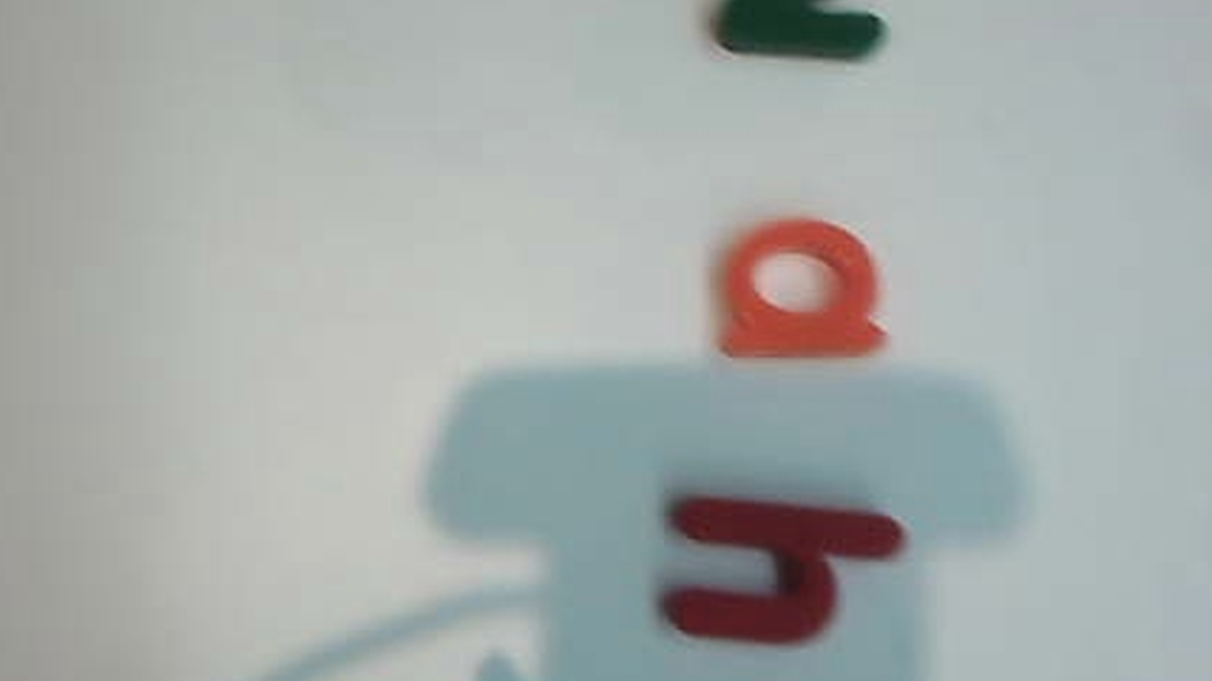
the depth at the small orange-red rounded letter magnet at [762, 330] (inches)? Somewhere near 7.6 inches.
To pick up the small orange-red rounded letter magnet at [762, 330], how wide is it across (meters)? Looks like 0.023 meters.
